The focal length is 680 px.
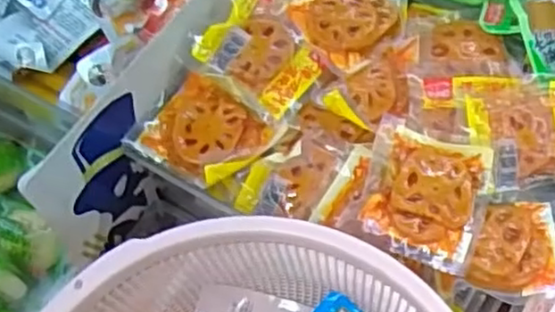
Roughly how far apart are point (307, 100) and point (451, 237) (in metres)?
0.154

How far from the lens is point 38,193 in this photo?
0.474 meters

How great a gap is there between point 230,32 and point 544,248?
0.282 meters

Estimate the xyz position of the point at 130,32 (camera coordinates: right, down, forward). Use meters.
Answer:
(-0.120, -0.101, 0.596)

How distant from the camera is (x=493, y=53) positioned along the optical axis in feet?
1.726

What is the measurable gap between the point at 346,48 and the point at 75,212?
0.240m

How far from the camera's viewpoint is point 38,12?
0.628m

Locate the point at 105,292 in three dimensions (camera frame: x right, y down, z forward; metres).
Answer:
(-0.114, 0.092, 0.458)

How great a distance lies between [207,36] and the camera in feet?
1.765

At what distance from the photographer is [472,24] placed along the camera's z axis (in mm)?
539

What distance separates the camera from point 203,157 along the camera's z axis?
51.0 centimetres

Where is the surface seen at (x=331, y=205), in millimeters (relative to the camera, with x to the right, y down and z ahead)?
(41, 37, 495)

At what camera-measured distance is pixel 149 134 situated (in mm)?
539

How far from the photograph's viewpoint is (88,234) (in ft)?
1.804

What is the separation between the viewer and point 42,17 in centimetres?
62.7
